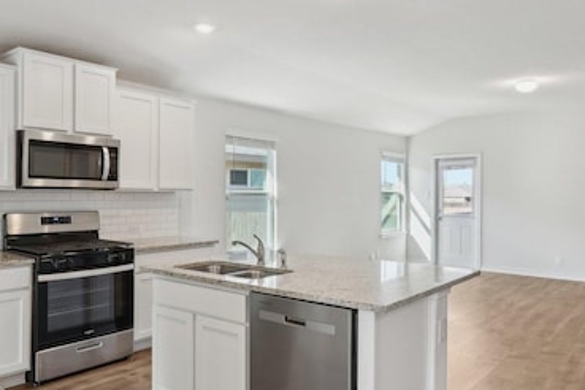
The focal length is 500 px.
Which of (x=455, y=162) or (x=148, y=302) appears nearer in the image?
(x=148, y=302)

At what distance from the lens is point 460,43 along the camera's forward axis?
13.5 feet

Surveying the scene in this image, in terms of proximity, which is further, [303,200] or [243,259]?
[303,200]

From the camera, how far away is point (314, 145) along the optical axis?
269 inches

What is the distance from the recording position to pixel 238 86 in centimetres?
512

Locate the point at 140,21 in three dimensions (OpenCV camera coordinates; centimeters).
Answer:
(-106, -121, 347)

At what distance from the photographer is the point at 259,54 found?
4.40 m

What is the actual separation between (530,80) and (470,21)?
2.26m

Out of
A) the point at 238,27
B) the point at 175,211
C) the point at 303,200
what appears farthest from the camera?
the point at 303,200

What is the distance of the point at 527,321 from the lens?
4952mm

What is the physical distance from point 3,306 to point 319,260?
206 cm

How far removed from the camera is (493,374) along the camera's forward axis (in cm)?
354

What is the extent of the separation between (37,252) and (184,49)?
1930mm

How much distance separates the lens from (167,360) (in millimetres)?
2891

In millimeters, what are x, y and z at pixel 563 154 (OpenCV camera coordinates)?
(3948, -588, 7141)

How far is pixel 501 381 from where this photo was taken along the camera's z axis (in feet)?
11.2

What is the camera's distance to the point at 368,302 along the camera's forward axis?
200cm

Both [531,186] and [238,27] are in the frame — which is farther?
[531,186]

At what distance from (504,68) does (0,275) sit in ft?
15.5

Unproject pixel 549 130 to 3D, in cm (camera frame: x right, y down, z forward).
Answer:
(380, -95, 726)

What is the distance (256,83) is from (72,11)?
213 cm

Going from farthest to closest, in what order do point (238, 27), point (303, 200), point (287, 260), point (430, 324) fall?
point (303, 200) → point (238, 27) → point (287, 260) → point (430, 324)

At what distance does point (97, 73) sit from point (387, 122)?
4815mm
